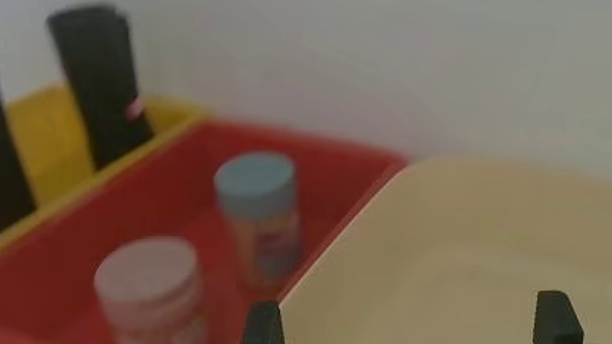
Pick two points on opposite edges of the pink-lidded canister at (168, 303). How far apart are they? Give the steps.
Actual span: about 4.6 cm
Opposite edges: (109, 325), (201, 292)
Span in pixels = sqrt((201 - 109)^2 + (325 - 292)^2) = 98 px
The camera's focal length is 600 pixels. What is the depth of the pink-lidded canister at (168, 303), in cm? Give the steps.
Distance = focal length * actual span / span in pixels = 600 * 4.6 / 98 = 28.2 cm
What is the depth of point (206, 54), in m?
0.48
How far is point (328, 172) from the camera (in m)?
0.44
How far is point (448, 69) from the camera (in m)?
0.40
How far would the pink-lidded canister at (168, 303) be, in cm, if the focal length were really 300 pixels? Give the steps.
Distance = focal length * actual span / span in pixels = 300 * 4.6 / 98 = 14.1 cm
